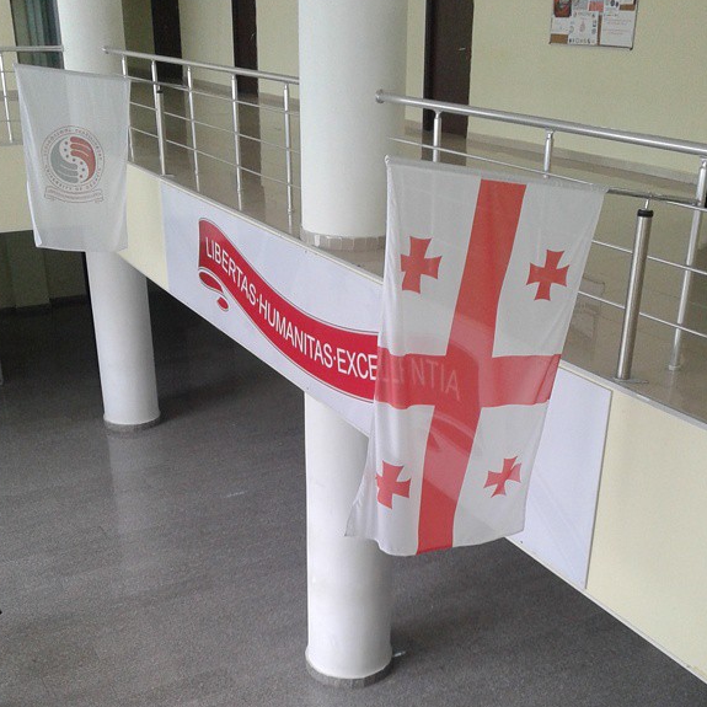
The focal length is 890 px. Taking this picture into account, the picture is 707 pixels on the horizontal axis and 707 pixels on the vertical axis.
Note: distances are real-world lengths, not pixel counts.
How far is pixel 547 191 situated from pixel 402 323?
1.54 ft

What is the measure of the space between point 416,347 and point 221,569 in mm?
3731

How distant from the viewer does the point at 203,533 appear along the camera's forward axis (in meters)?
5.99

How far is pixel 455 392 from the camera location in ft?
7.47

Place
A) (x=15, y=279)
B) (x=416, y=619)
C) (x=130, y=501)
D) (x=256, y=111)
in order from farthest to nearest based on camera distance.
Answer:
(x=15, y=279) → (x=256, y=111) → (x=130, y=501) → (x=416, y=619)

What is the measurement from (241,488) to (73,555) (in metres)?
1.34

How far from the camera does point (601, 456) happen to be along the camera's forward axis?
233 cm

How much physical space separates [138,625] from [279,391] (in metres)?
3.60

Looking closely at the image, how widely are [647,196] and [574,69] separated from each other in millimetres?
4202

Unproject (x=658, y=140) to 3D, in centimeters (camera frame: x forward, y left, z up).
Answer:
(207, -71, 50)

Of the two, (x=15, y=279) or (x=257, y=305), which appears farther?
(x=15, y=279)

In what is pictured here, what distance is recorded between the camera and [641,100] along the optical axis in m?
5.46

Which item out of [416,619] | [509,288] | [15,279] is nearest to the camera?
[509,288]

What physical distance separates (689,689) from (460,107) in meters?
3.43

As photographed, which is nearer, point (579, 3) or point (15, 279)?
point (579, 3)

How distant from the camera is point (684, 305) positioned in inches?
92.3

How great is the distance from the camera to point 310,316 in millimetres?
3507

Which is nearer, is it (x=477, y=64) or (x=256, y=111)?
(x=477, y=64)

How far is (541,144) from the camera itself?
20.5 feet

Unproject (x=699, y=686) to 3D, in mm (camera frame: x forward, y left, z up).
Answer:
(4573, -1789, -1725)

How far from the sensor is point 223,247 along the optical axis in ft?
13.9

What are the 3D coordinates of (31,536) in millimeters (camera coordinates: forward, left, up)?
(5937, 2158, -1228)

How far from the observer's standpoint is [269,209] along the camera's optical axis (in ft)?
13.8
